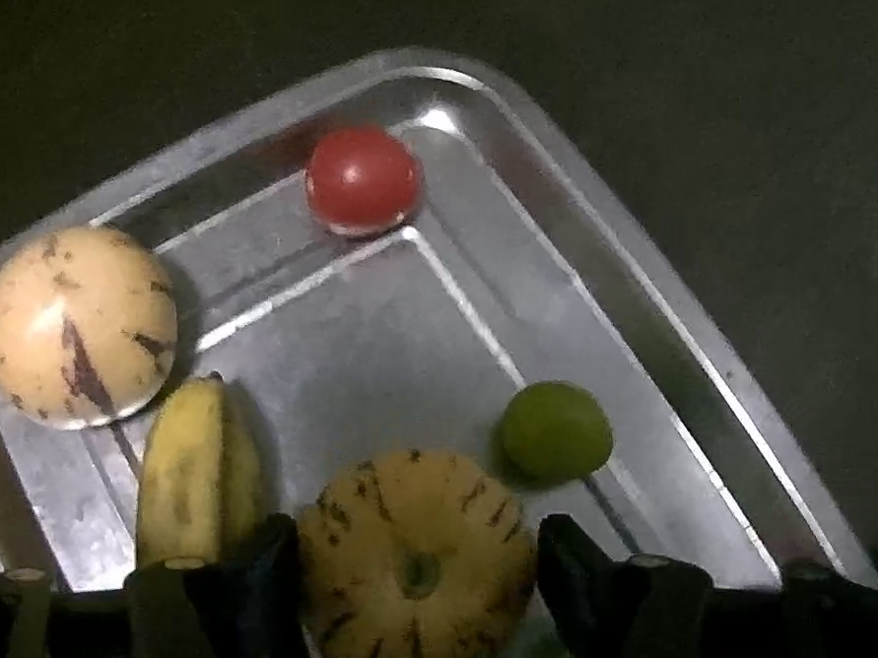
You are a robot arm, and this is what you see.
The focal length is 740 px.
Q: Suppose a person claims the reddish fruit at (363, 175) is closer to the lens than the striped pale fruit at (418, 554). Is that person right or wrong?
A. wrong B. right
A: A. wrong
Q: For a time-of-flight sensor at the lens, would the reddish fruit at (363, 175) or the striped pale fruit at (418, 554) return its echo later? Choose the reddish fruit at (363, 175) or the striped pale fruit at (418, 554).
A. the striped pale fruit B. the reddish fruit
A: B. the reddish fruit
